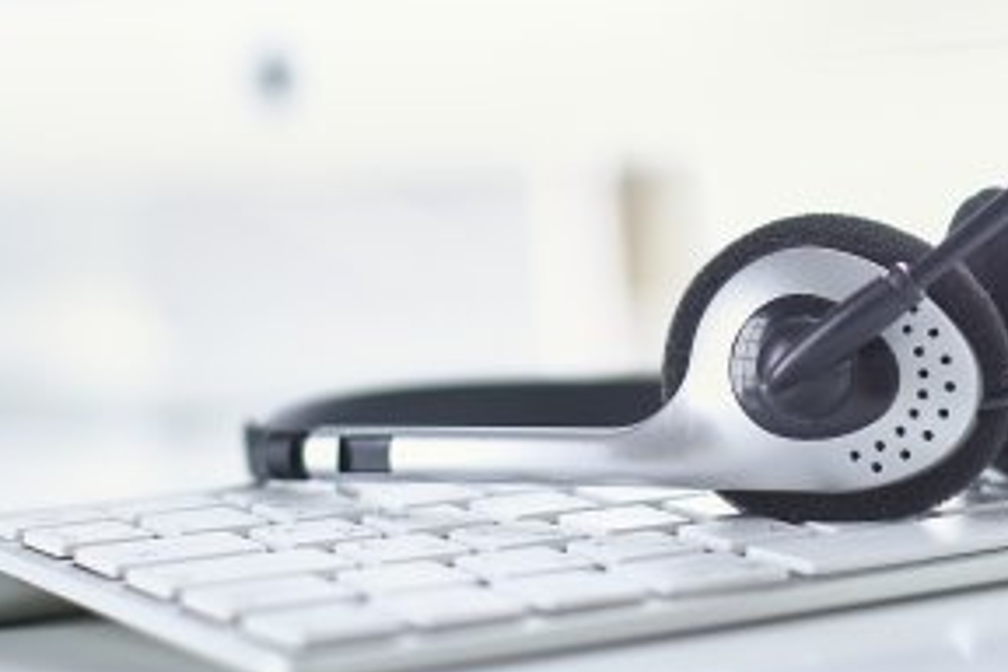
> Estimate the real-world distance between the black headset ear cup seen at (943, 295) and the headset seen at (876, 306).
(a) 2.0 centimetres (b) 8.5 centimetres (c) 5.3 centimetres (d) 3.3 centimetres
a
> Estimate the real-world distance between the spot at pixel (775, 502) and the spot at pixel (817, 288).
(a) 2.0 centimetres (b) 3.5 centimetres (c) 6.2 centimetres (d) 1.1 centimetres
b
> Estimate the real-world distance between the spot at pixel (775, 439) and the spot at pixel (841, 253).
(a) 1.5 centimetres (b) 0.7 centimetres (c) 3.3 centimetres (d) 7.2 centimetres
c
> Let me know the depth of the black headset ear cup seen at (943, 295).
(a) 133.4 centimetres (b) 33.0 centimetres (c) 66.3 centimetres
c
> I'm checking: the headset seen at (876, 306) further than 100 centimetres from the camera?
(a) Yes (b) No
b
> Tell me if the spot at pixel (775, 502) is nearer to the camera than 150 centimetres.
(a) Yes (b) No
a
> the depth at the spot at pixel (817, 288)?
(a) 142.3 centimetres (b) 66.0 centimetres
b
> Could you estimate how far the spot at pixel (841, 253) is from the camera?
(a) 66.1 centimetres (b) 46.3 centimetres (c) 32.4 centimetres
a
